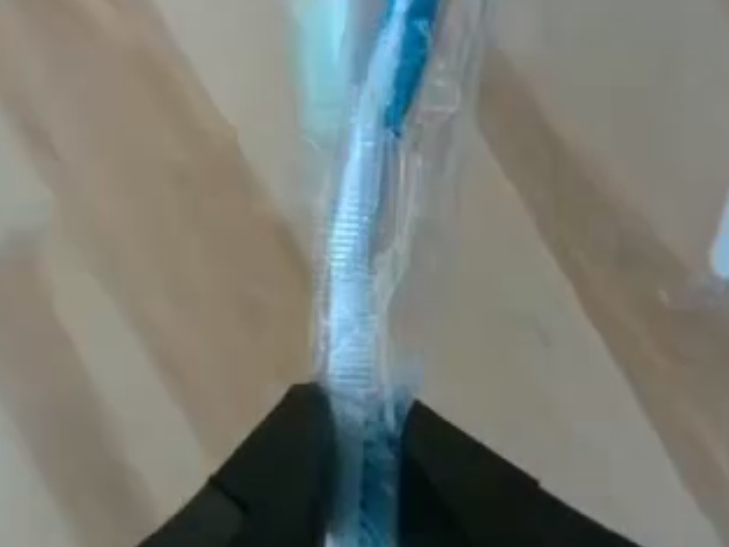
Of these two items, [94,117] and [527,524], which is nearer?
[527,524]

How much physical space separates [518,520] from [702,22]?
0.142 meters

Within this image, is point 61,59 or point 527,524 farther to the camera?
point 61,59

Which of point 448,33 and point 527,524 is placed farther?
point 448,33

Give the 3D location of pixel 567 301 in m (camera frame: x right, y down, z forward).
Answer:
(0.047, 0.007, 0.184)

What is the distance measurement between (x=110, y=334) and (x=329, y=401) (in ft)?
0.376

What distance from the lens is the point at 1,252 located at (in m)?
0.194

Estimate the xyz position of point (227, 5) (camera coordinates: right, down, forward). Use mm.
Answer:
(-34, -65, 181)

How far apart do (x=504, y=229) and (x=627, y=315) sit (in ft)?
0.114

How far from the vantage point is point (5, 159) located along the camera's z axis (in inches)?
7.52

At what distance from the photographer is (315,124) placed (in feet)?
0.600

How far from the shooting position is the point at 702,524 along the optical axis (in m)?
0.188

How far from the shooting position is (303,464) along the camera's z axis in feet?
0.260

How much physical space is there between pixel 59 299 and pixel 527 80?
13.0cm

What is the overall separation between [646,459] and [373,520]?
112 millimetres

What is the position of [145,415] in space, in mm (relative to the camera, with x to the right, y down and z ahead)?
(-59, 38, 197)

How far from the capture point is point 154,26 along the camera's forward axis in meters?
0.183

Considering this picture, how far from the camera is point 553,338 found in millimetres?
186

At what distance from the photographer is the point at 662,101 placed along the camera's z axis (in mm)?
176

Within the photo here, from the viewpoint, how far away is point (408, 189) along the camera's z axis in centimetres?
18.3

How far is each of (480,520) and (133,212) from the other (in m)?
0.145
